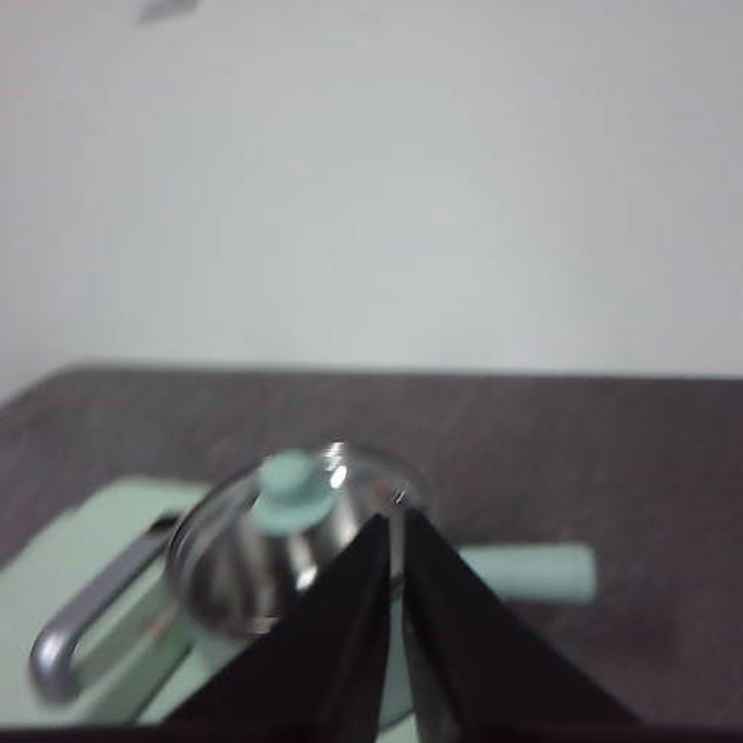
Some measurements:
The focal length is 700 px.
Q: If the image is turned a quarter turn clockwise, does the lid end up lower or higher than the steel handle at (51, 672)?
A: Lower.
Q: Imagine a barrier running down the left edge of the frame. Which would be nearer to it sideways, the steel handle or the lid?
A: The steel handle.
